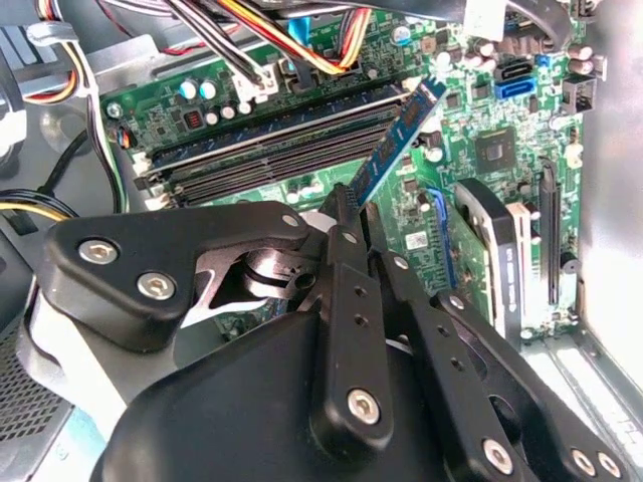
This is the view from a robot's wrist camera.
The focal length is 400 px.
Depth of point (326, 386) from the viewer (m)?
Looks like 0.069 m.

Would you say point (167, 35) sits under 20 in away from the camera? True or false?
true

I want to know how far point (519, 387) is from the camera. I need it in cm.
It's 9.9 cm away.

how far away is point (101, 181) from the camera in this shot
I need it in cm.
Looks like 23.9 cm.

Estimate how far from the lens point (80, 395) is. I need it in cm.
Maybe 7.3 cm.

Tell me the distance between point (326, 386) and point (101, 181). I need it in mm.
About 224 mm, straight-line.

